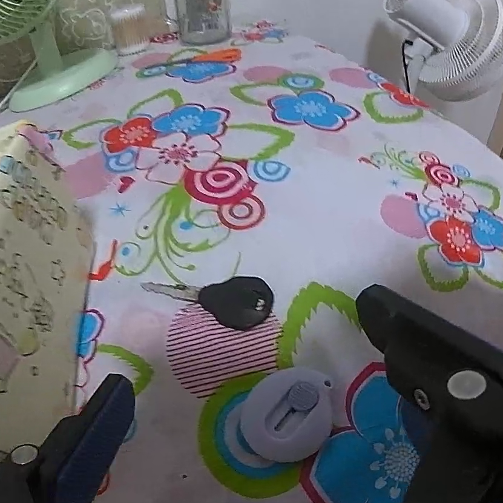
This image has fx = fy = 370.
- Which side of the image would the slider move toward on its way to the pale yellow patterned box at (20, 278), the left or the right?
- Left.
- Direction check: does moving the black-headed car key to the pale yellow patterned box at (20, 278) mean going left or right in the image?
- Left.
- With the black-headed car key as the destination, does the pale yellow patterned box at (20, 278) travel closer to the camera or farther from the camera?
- Farther.
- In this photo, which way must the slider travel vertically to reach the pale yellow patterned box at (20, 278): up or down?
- Up.
